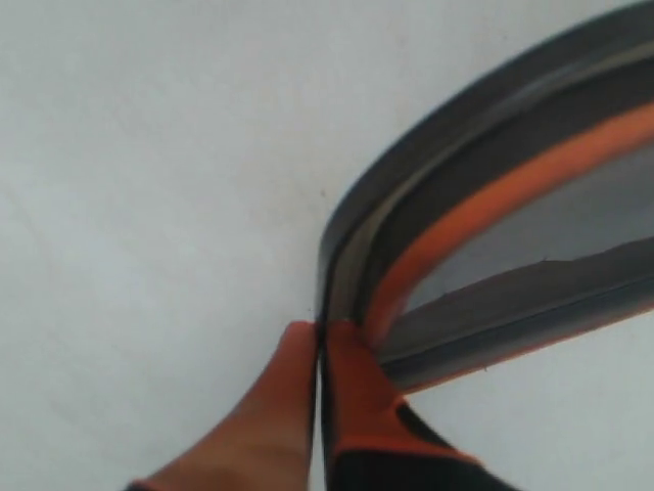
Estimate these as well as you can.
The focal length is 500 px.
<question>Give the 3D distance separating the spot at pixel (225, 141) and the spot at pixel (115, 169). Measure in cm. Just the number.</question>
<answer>3.2</answer>
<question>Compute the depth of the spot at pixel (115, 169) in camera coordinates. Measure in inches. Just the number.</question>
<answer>5.7</answer>
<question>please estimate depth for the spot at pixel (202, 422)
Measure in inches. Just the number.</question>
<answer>8.3</answer>
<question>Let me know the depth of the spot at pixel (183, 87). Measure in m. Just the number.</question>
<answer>0.136</answer>
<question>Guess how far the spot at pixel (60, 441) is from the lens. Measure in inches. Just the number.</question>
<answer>7.9</answer>
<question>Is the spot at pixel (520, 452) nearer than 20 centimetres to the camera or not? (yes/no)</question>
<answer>no</answer>
